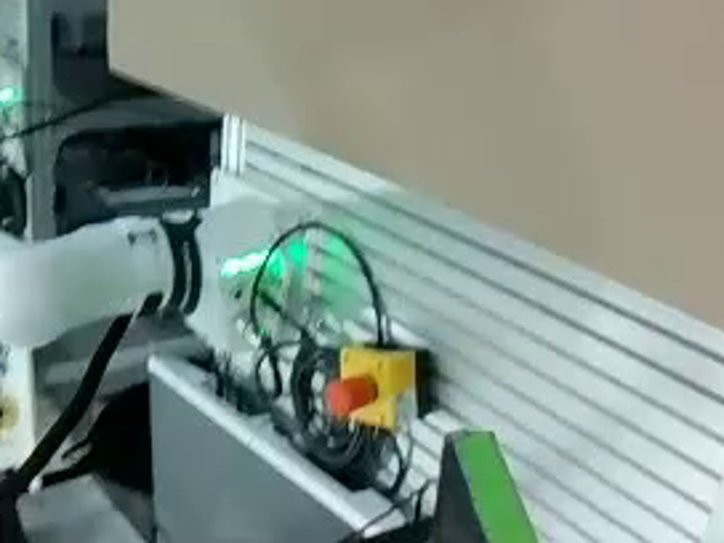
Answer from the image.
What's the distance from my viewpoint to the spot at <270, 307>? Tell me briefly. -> The depth is 114.3 cm.
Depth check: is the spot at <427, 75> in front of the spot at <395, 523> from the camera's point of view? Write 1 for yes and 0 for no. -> 1
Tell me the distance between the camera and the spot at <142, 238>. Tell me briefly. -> 107.9 cm from the camera.
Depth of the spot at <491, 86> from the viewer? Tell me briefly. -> 66.3 cm, roughly.
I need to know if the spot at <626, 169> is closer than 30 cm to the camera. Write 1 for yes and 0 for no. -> 0
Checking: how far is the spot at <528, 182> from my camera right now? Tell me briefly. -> The camera is 65.1 cm from the spot at <528, 182>.
